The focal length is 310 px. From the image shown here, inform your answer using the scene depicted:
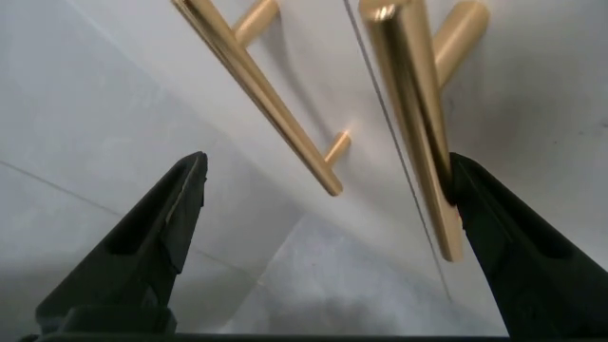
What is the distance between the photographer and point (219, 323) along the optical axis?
110.6cm
